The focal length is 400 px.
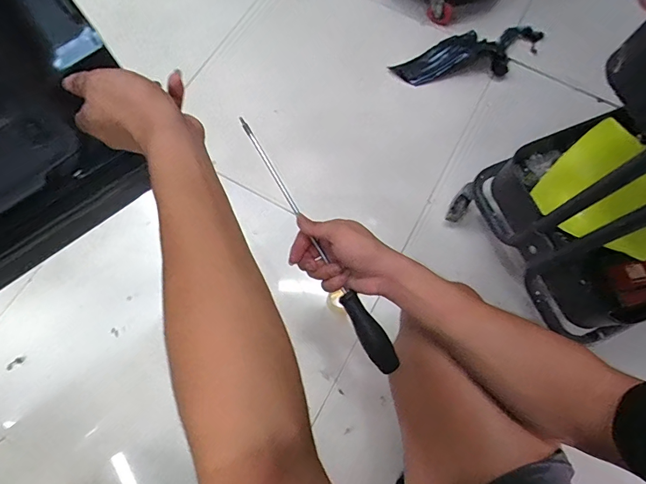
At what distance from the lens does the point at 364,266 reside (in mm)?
447

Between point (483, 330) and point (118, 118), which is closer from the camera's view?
point (118, 118)

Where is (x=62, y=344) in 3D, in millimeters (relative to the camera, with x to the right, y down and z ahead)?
(-484, 191, 745)

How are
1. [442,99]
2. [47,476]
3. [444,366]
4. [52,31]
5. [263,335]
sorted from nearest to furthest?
[263,335], [52,31], [444,366], [47,476], [442,99]

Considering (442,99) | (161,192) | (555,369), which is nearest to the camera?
(161,192)

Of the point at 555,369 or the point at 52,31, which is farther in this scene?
the point at 555,369

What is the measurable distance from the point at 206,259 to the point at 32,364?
0.674m

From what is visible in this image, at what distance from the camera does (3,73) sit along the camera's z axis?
0.321 metres

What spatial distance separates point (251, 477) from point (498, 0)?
57.20 inches

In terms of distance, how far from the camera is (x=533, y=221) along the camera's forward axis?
612mm

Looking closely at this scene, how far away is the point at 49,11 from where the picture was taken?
0.339 metres

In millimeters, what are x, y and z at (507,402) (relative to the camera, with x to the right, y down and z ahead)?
(192, 168, 418)

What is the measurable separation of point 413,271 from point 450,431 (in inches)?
7.23

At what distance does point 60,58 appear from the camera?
1.151 feet

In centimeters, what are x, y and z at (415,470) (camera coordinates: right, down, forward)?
(10.7, 26.4, 46.3)

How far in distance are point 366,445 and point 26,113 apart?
67.8cm

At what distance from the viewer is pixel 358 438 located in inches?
27.81

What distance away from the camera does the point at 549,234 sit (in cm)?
59.9

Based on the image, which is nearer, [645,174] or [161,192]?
[161,192]

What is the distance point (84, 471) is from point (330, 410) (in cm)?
43.0

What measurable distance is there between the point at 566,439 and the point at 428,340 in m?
0.162

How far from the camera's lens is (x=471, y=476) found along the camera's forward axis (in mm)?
427

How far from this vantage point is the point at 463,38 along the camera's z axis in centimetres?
97.9
